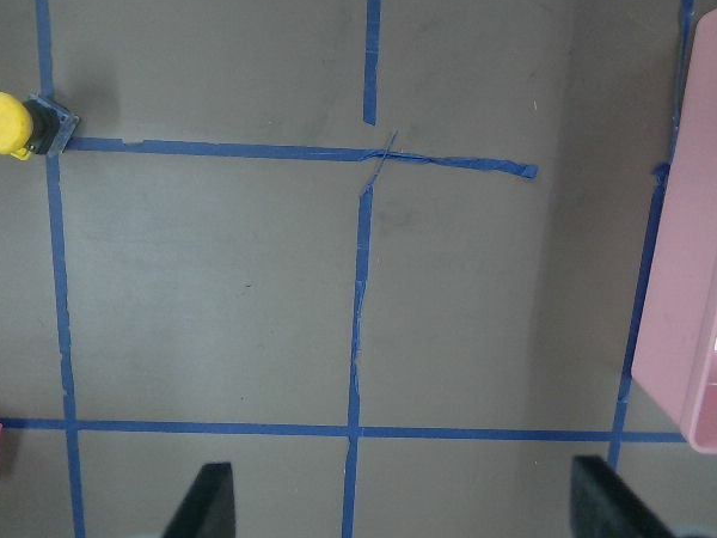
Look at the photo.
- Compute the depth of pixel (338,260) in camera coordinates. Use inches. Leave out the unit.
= 17.7
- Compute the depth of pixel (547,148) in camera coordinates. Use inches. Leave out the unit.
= 17.1
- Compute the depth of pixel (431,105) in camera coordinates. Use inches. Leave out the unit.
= 16.7
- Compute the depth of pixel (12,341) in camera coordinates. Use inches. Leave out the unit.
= 17.9
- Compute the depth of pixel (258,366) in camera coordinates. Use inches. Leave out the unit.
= 18.3
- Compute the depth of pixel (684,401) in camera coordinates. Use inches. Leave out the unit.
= 15.5
